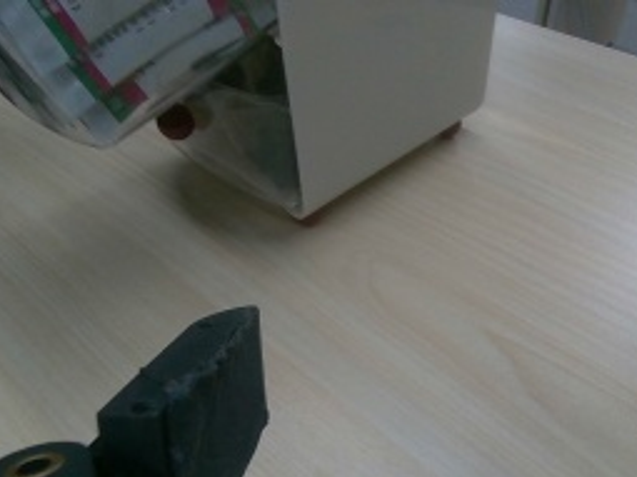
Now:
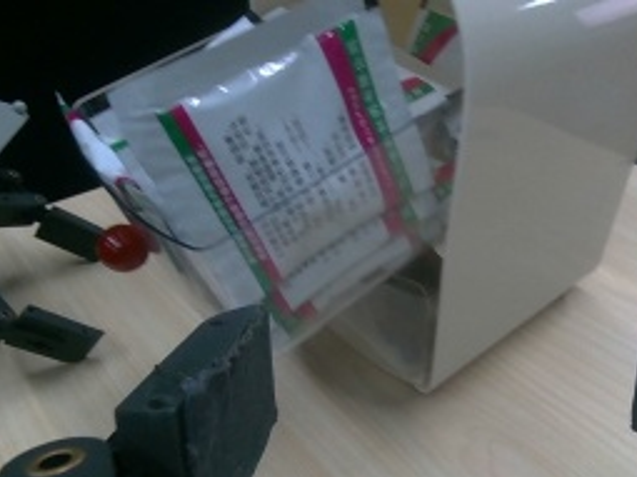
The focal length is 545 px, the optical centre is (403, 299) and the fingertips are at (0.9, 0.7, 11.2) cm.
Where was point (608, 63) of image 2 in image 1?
out of view
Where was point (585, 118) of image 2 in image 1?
out of view
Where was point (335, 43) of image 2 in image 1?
out of view
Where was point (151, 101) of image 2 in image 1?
out of view
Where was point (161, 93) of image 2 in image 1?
out of view
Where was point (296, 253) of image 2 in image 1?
[98, 12]
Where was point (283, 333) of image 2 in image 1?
[110, 116]
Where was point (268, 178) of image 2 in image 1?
out of view
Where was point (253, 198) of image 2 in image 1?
out of view
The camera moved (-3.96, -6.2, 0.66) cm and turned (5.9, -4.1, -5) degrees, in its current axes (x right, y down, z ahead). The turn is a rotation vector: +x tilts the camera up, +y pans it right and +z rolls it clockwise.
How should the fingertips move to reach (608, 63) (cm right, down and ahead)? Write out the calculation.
Match in image 1: out of view, so can't triangulate
Depth by eye ≈ 22.0 cm
Right of the camera = (x - centre x) * depth / focal length = (608 - 403) * 22.0 / 545 = 8.3 cm
Down from the camera = (y - centre y) * depth / focal length = (63 - 299) * 22.0 / 545 = -9.5 cm
From the fingertips = (right, down, depth) - fingertips = (8.3, -9.5, 22.0) - (0.9, 0.7, 11.2) = (7.4, -10.2, 10.8) cm
Between the fingers? no
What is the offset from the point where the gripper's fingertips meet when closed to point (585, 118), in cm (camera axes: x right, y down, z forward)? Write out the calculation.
Match in image 1: out of view, so can't triangulate
Depth by eye ≈ 23.1 cm
Right of the camera = (x - centre x) * depth / focal length = (585 - 403) * 23.1 / 545 = 7.7 cm
Down from the camera = (y - centre y) * depth / focal length = (118 - 299) * 23.1 / 545 = -7.7 cm
From the fingertips = (right, down, depth) - fingertips = (7.7, -7.7, 23.1) - (0.9, 0.7, 11.2) = (6.8, -8.4, 11.9) cm
Between the fingers? no
